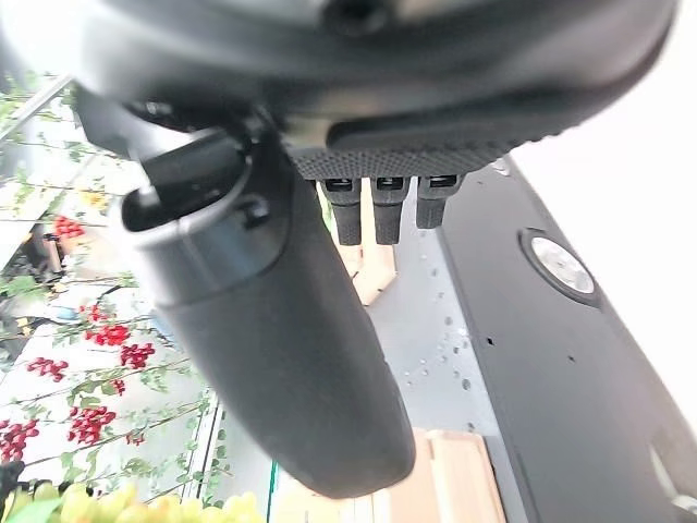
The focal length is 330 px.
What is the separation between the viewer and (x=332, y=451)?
6.8 cm

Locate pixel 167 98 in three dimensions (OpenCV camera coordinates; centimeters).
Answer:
(-2.5, -2.4, 4.6)

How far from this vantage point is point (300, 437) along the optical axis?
6.6 cm

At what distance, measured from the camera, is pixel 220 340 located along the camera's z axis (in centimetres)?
5.6

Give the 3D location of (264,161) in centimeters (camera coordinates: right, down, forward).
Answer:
(-1.3, -1.8, 5.3)

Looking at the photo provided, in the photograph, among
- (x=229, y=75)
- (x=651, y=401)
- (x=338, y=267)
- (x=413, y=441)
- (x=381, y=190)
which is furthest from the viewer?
(x=651, y=401)

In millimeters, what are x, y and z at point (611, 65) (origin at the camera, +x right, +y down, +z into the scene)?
(36, -28, 44)

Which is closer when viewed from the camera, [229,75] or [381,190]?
[229,75]

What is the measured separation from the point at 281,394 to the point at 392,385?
3.2 cm

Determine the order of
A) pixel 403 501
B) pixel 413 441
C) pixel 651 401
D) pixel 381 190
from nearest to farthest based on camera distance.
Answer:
1. pixel 413 441
2. pixel 381 190
3. pixel 403 501
4. pixel 651 401

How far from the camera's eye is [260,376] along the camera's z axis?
60 mm

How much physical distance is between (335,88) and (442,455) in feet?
1.233

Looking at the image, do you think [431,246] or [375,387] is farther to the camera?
[431,246]

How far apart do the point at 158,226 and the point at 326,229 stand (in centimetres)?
2.9

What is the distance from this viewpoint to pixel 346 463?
7.1cm

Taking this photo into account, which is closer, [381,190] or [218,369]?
[218,369]

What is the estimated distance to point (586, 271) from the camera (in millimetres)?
631

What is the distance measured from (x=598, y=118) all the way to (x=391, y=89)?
2.999 feet

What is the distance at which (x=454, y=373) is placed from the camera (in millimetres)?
419

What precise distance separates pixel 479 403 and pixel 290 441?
1.213 feet

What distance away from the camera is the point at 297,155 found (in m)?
0.077

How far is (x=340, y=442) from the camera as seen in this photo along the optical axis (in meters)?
0.068

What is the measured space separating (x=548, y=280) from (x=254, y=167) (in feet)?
2.050
